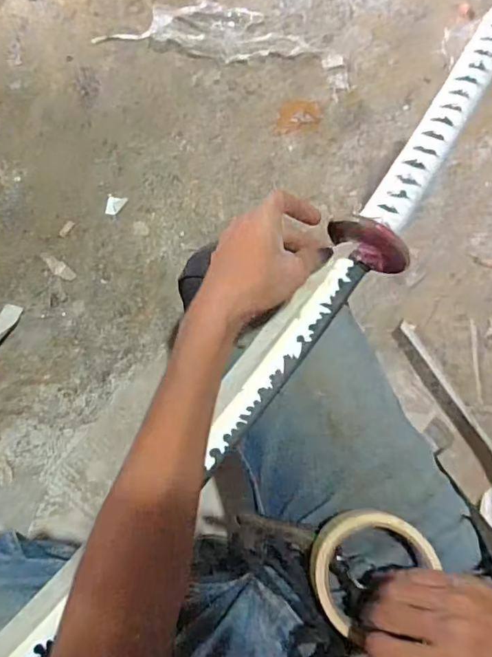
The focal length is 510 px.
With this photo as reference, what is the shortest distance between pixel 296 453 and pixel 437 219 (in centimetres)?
47.4

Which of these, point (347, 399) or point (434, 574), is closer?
point (434, 574)

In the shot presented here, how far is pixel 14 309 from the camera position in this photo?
68.1cm

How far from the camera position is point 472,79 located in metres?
0.485

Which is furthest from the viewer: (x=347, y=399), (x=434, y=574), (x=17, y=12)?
(x=17, y=12)

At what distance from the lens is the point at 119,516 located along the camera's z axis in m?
0.300

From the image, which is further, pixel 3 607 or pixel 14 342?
pixel 14 342

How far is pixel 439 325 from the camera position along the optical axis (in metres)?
0.784

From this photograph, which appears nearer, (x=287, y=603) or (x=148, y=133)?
(x=287, y=603)

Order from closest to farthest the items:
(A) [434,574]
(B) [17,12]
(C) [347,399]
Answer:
(A) [434,574] < (C) [347,399] < (B) [17,12]

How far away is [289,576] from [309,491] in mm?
69

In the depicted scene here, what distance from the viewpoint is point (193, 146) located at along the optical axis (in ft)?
2.364

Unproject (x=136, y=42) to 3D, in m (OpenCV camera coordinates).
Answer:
(-0.165, -0.425, 0.706)

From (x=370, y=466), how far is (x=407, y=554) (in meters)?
0.076

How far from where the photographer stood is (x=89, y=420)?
2.323ft

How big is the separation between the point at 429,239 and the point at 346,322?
378 mm

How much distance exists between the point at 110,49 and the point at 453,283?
1.994 ft

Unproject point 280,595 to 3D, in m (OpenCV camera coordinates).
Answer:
(0.023, 0.220, 0.446)

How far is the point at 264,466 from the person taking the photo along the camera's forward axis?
47.5cm

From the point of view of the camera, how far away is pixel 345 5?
75.8cm

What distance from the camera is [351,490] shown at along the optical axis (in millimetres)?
441

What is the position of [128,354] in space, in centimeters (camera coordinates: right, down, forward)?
(-17.4, 3.5, 71.4)

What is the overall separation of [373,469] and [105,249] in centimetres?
46.0
